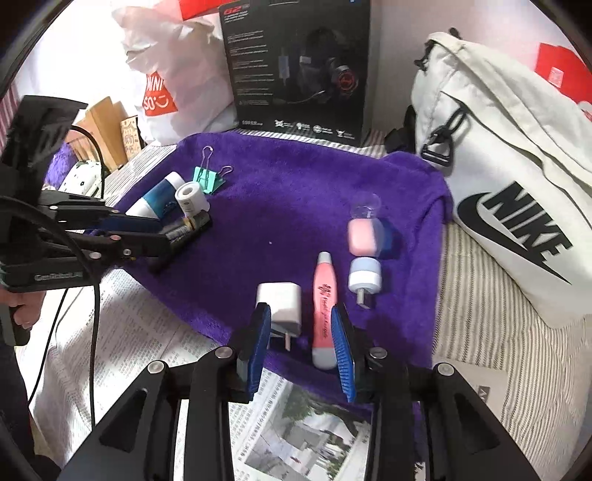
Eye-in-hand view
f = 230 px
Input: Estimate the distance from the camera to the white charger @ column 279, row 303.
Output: 13.8 centimetres
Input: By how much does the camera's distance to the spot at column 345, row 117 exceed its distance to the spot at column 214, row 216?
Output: 4.3 centimetres
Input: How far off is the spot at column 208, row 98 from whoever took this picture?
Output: 28.0 centimetres
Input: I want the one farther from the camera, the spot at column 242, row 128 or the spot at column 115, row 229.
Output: the spot at column 242, row 128
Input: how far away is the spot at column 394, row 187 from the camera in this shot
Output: 20.8 centimetres
